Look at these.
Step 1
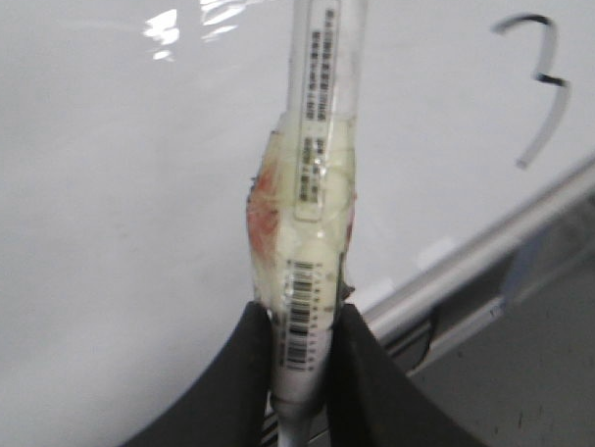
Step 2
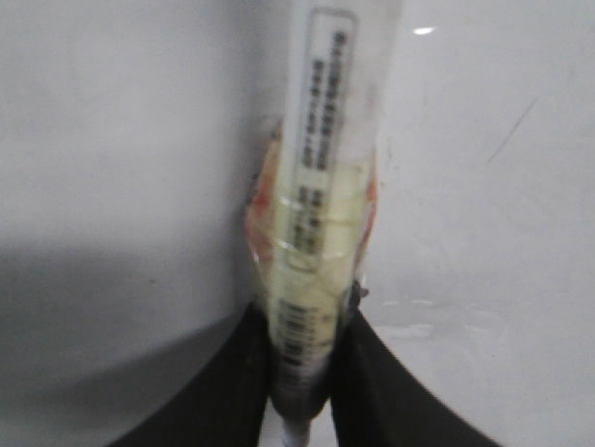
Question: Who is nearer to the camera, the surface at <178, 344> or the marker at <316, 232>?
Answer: The marker at <316, 232>.

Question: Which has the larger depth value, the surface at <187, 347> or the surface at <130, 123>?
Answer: The surface at <187, 347>.

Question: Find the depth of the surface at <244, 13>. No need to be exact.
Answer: 87 mm.

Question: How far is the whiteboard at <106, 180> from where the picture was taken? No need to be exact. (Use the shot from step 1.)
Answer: 198 mm.

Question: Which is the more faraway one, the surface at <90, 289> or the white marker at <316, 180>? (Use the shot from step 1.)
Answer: The surface at <90, 289>.

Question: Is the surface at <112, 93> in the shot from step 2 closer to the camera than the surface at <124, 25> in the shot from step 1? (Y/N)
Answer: Y.

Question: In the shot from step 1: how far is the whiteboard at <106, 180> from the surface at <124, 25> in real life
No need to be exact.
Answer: 61 mm.

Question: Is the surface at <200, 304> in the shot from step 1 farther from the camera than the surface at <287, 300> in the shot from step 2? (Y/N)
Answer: Y.

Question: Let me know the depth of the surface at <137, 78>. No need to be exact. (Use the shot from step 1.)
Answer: 190 mm.

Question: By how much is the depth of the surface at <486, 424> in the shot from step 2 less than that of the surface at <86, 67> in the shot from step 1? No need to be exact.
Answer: 27 mm.

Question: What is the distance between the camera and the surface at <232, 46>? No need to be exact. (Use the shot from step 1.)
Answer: 199 mm.

